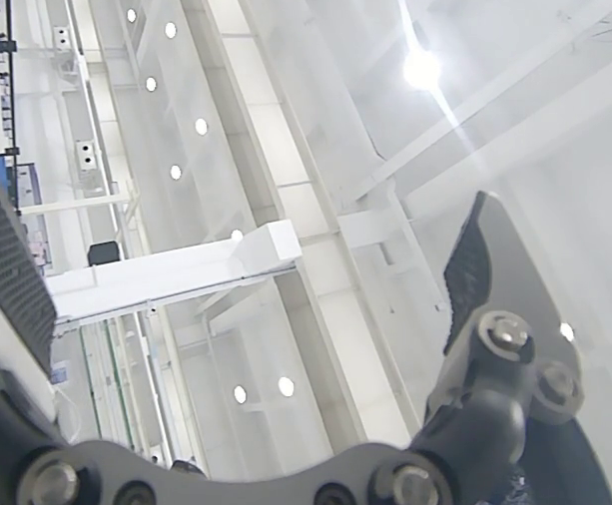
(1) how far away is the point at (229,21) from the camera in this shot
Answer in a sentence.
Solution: The distance between the lens and the point at (229,21) is 538.3 cm.
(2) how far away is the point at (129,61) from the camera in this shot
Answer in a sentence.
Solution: The distance between the lens and the point at (129,61) is 694.0 cm.
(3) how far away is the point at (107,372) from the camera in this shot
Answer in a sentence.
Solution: The distance between the lens and the point at (107,372) is 684.4 cm.
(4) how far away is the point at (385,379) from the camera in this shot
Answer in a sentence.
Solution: The distance between the lens and the point at (385,379) is 514.8 cm.
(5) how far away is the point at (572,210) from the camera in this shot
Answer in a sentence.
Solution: The distance between the lens and the point at (572,210) is 374.8 cm.
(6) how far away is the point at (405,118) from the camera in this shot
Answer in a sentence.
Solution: The distance between the lens and the point at (405,118) is 451.6 cm.
